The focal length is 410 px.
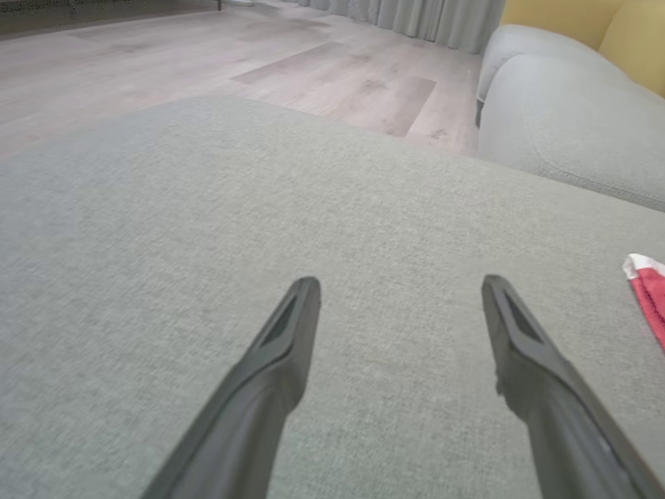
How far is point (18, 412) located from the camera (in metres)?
0.168

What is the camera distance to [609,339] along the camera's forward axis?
0.207 meters

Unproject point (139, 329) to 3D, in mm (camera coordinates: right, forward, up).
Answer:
(-86, 199, -36)

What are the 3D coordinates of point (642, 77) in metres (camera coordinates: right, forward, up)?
(1.280, 1.508, 0.722)

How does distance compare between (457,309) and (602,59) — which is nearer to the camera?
(457,309)

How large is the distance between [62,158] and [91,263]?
0.449 feet

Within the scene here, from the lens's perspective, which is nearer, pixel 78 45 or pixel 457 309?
pixel 457 309

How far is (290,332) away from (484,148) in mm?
1018

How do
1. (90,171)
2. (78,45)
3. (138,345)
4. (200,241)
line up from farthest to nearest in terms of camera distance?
(78,45) → (90,171) → (200,241) → (138,345)

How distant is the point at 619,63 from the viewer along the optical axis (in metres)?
1.818

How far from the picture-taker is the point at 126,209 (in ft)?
0.886

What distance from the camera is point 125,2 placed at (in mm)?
2489

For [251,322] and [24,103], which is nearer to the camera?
[251,322]

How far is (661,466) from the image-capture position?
155mm

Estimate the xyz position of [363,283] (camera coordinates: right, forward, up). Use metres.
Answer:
(0.018, 0.230, -0.019)

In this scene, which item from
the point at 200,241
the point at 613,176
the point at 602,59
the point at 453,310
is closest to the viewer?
the point at 453,310

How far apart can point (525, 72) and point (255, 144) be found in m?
1.026

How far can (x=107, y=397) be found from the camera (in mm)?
174

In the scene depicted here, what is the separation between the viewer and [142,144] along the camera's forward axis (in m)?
0.351

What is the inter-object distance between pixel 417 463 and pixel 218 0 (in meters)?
3.201

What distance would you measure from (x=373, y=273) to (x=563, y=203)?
0.720 ft

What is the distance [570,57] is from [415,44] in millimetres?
1956

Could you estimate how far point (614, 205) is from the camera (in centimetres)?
36.7
